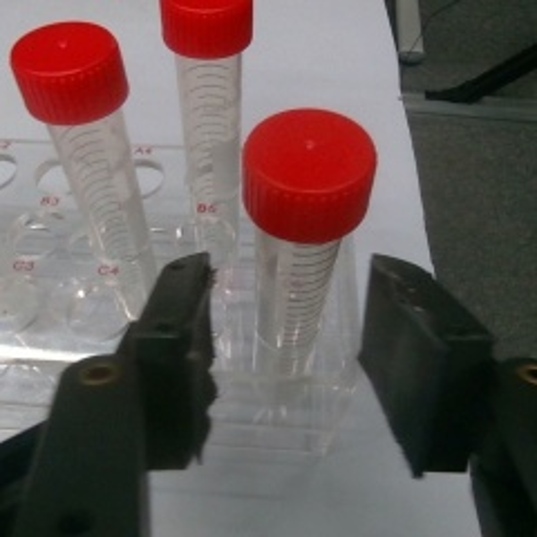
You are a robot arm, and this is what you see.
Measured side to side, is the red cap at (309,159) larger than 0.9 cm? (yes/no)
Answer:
yes
